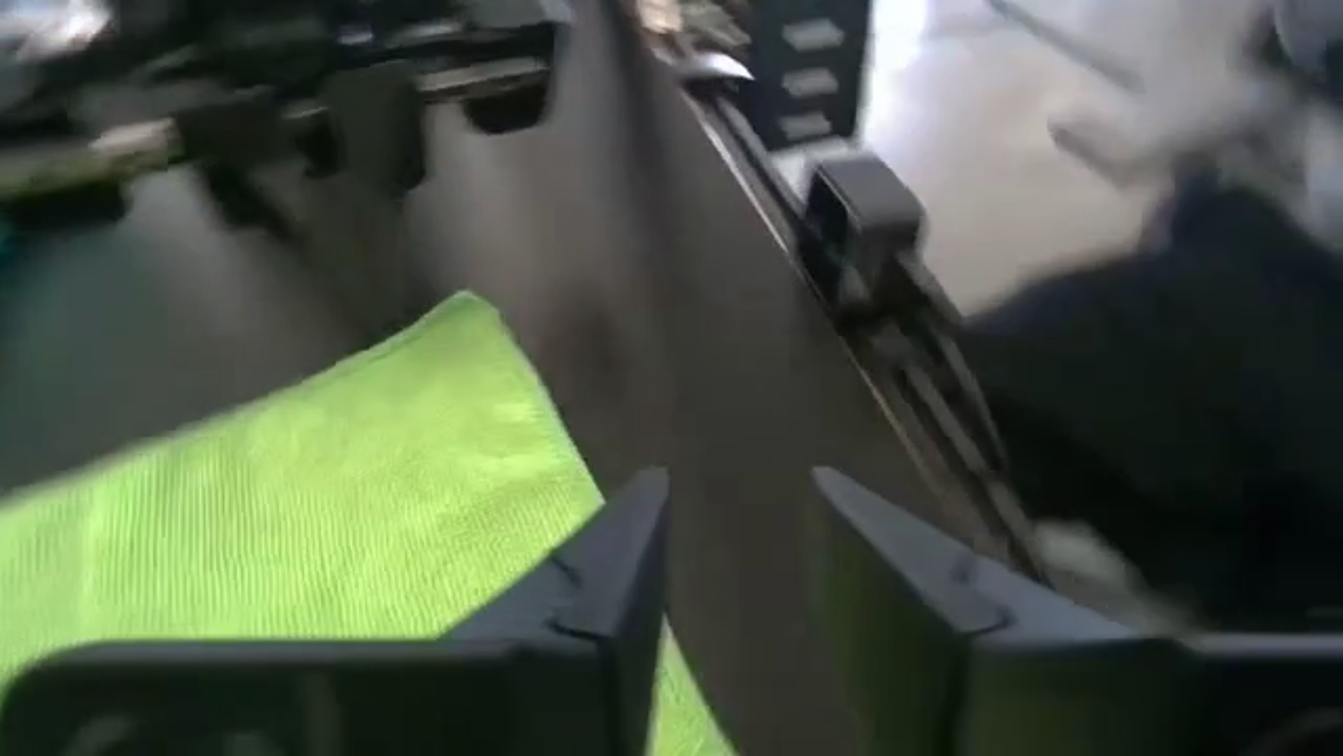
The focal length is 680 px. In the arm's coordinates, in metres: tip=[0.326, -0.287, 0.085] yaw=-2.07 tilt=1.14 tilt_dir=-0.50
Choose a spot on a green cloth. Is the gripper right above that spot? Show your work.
Green cloth: pixel (332, 515)
Spot straight below the gripper: (718, 709)
Gap right in the image ≈ -0.123 m
Gap up in the image ≈ 0.062 m
Image right, in the arm's axes = (cos(yaw), sin(yaw)) = (cos(-2.07), sin(-2.07)) = (-0.479, -0.878)
Image up, in the arm's axes = (-sin(yaw), cos(yaw)) = (0.878, -0.479)
Move = gap right × image right + gap up × image up = -0.123 × (-0.479, -0.878) + 0.062 × (0.878, -0.479) = (0.113, 0.078) m
Goal = tip + move = (0.326, -0.287) + (0.113, 0.078) = (0.439, -0.209) m
Length of the move = √(0.113² + 0.078²) = 0.137 m
Lined up (within 0.02 m)? 0.137 ≥ 0.02, so no
